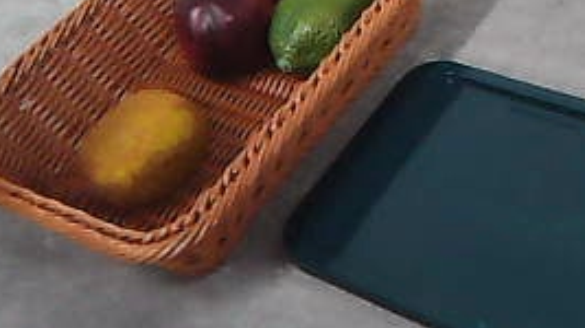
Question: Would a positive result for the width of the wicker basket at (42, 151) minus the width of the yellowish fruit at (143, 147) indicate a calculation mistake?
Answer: no

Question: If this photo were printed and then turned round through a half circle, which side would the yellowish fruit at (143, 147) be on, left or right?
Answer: right

